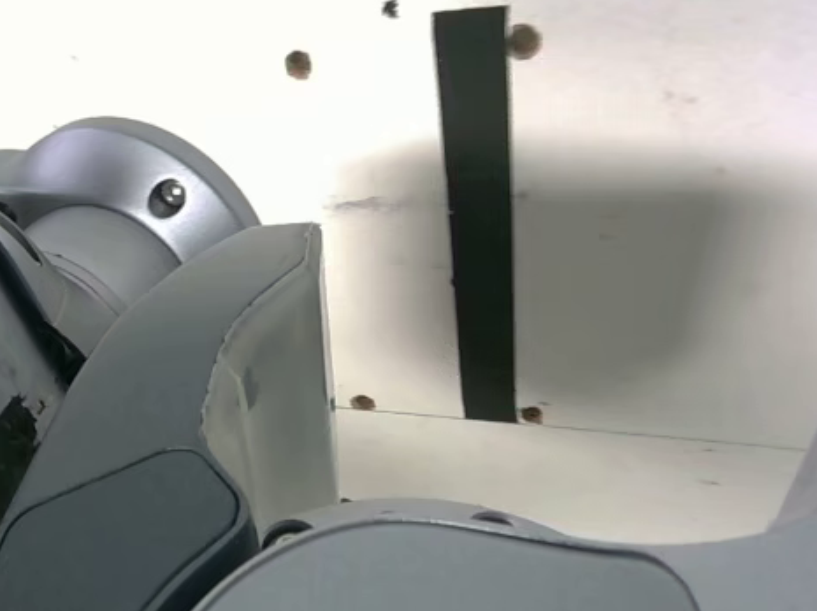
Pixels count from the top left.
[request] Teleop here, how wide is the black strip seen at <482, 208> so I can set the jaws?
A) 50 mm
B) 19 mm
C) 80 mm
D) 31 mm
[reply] B
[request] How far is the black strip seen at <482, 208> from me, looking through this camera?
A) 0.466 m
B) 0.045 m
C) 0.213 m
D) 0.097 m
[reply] C
